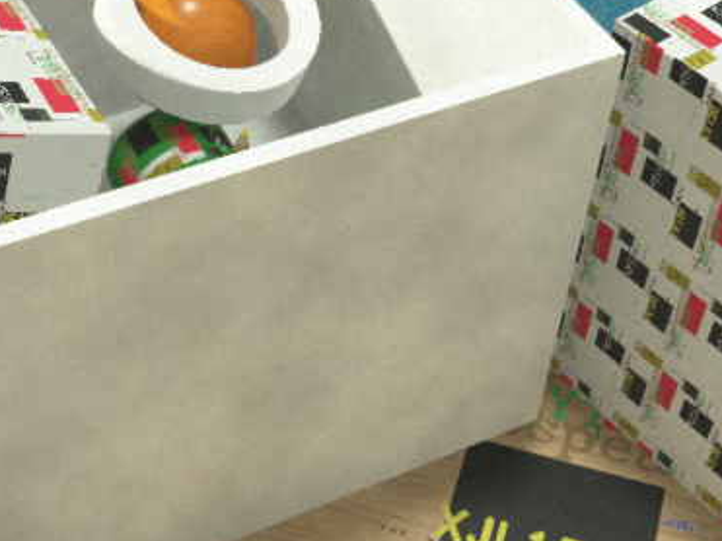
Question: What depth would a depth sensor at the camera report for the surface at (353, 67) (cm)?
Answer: 69.8cm

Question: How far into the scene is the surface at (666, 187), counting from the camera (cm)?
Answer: 54.5cm

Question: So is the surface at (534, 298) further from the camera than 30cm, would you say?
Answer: yep

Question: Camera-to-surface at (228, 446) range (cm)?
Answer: 54.2cm

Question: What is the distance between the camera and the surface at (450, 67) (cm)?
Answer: 59.8cm

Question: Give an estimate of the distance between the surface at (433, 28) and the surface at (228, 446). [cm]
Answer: 20.7cm

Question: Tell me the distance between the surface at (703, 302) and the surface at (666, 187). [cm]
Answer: 5.2cm

